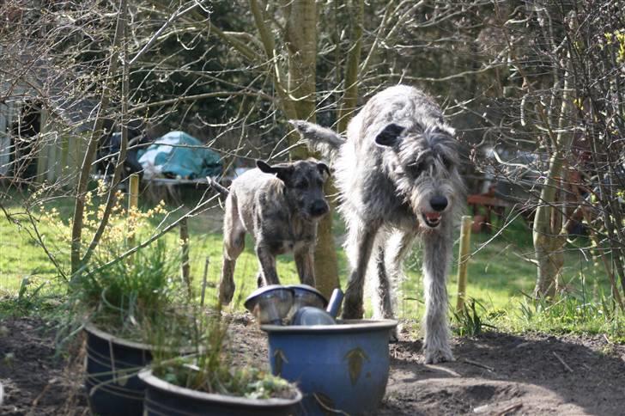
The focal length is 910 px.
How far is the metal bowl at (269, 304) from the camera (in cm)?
517.2
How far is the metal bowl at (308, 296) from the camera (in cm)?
536.7
